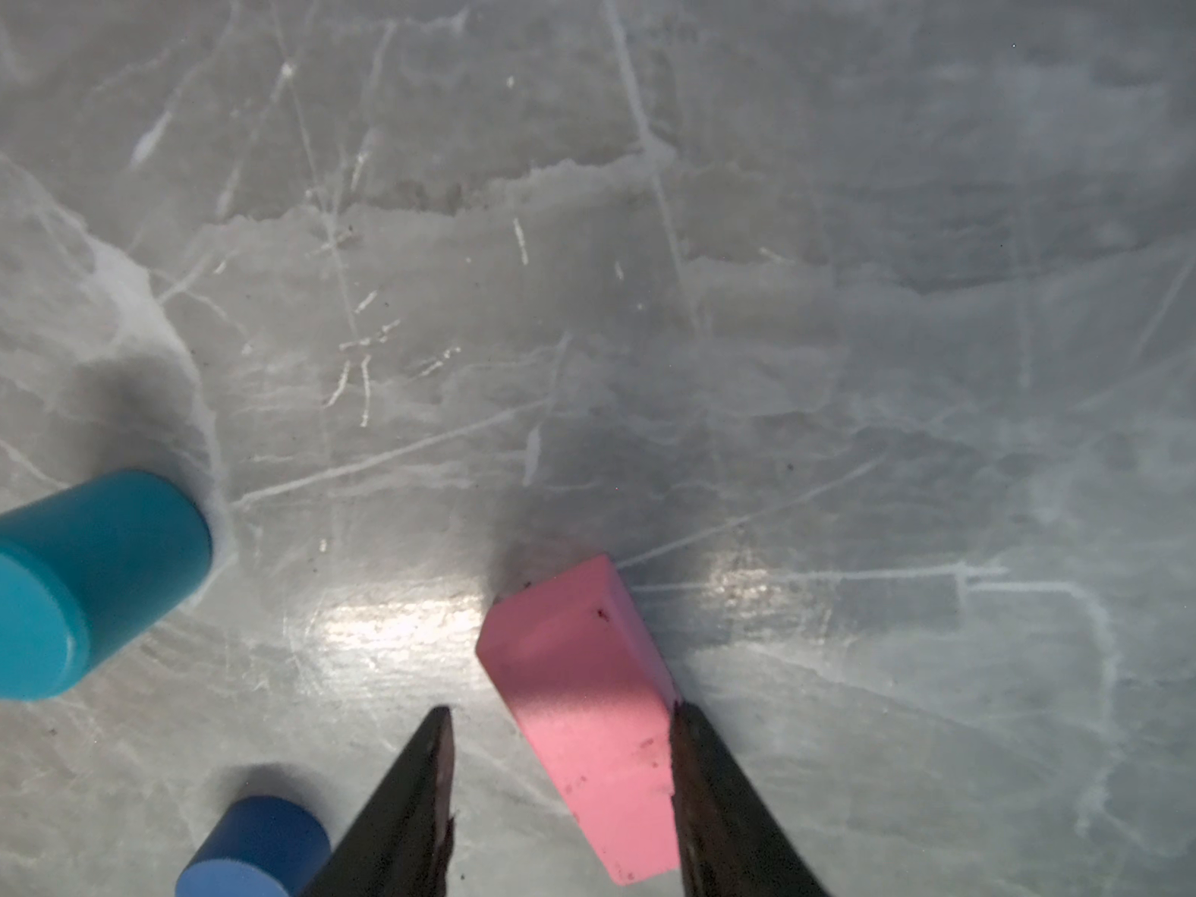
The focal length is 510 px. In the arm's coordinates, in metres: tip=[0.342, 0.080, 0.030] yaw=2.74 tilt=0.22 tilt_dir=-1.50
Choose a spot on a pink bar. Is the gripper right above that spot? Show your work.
Pink bar: at (566, 649)
Where the gripper would land: (559, 718)
Offset right in the picture: about 0.001 m
Offset up in the picture: about 0.015 m
Picture right, in the arm's axes = (cos(yaw), sin(yaw)) = (cos(2.74), sin(2.74)) = (-0.920, 0.391)
Picture up, in the arm's axes = (-sin(yaw), cos(yaw)) = (-0.391, -0.920)
Move = offset right * picture right + offset up * picture up = 0.001 * (-0.920, 0.391) + 0.015 * (-0.391, -0.920) = (-0.007, -0.013) m
Target = tip + move = (0.342, 0.080) + (-0.007, -0.013) = (0.335, 0.067) m
Distance to move = sqrt((-0.007)^2 + (-0.013)^2) = 0.015 m
Lined up (within 0.02 m)? 0.015 < 0.02, so yes
